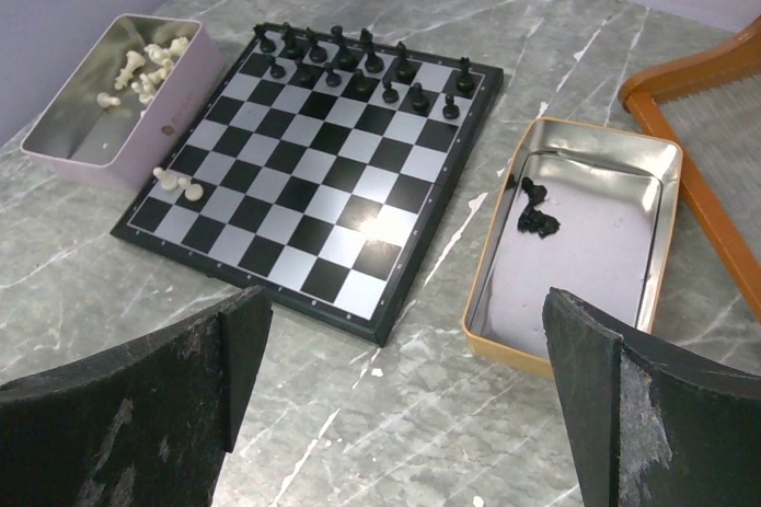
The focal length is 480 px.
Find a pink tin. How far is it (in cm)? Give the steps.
Location: (103, 146)
Edge pixels: (69, 180), (189, 20)
Span in the image = √((189 - 69)² + (180 - 20)²) = 200 px
Physical span ≈ 20.6 cm
Distance from the camera = focal length × physical span / span in the image = 480 × 20.6 / 200 = 49.4 cm
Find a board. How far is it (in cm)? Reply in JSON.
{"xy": [326, 168], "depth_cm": 43.0}
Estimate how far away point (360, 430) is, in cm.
34.3
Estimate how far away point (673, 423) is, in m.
0.072
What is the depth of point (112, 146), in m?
0.501
